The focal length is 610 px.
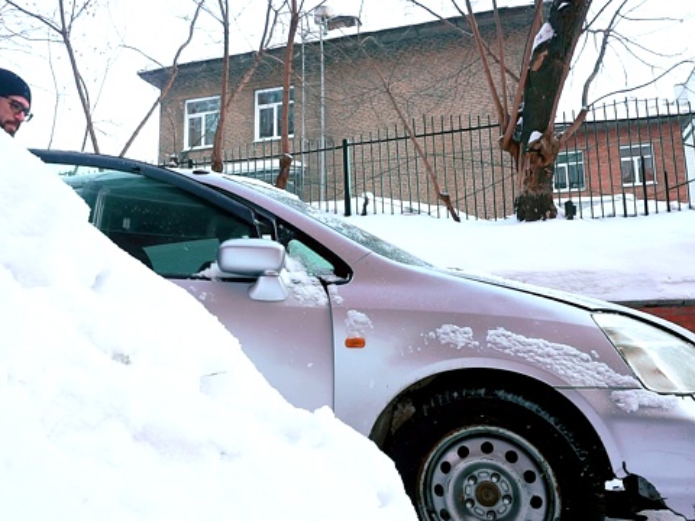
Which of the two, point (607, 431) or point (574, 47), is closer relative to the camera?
point (607, 431)

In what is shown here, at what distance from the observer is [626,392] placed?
216 centimetres

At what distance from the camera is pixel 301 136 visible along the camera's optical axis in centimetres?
1836

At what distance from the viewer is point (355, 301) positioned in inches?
92.5

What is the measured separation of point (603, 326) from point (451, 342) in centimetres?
58

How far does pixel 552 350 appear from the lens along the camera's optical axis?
88.0 inches

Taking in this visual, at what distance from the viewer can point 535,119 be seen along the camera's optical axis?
26.0 ft

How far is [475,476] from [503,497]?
4.6 inches

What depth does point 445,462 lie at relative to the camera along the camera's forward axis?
2.25 m

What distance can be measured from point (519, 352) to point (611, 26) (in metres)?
8.84

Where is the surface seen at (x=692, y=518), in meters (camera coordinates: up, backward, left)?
(-0.88, -2.12, -1.18)

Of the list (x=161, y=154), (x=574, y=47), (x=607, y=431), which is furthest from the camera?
(x=161, y=154)

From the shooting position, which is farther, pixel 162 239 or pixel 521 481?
pixel 162 239

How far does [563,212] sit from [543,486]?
7864 millimetres

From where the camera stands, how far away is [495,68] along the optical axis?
15.4m

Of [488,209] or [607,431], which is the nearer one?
[607,431]

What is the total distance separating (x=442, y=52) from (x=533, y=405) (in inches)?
657

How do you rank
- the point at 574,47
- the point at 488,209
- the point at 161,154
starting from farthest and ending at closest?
1. the point at 161,154
2. the point at 488,209
3. the point at 574,47

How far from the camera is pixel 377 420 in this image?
7.46 feet

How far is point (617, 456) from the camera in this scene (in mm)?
2138

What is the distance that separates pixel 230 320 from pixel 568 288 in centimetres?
409

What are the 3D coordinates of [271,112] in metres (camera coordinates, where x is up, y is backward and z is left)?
(4.78, -19.42, 2.46)

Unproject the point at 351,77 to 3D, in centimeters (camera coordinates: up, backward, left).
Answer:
(538, -1782, -10)
